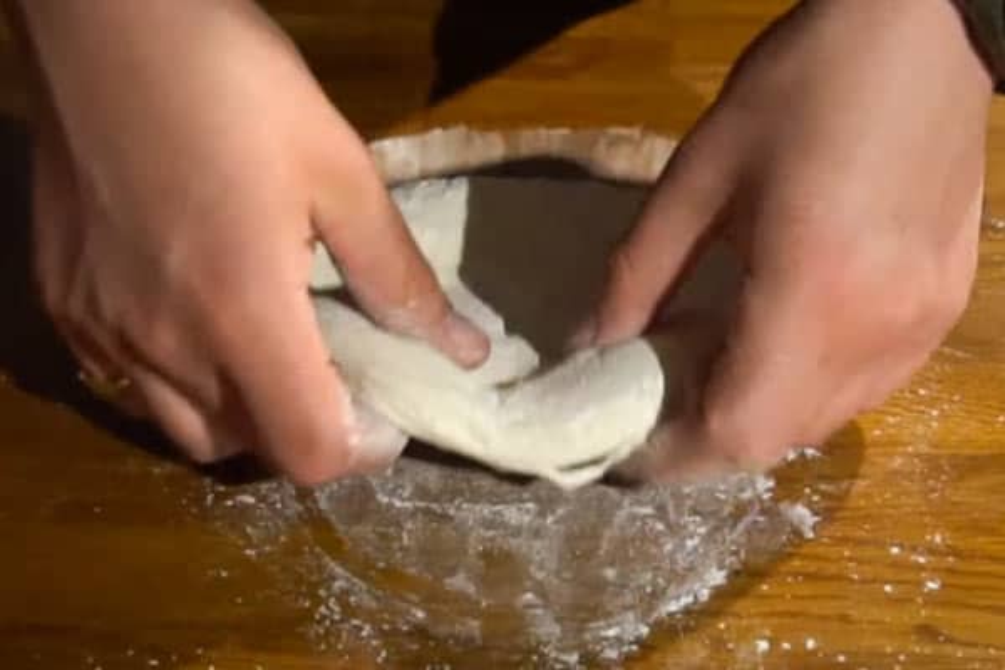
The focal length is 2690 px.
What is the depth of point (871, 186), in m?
0.823
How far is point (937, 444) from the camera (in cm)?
94.3
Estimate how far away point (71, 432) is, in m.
0.950
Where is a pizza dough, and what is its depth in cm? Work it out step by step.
Location: (513, 376)
Opposite edges: (396, 191), (620, 459)
Span in the image = sqrt((620 - 396)^2 + (459 - 191)^2) = 349 px
Real span ≈ 11.5 cm
Distance from the camera = focal length * real span / span in the image = 2690 * 11.5 / 349 = 88.6 cm
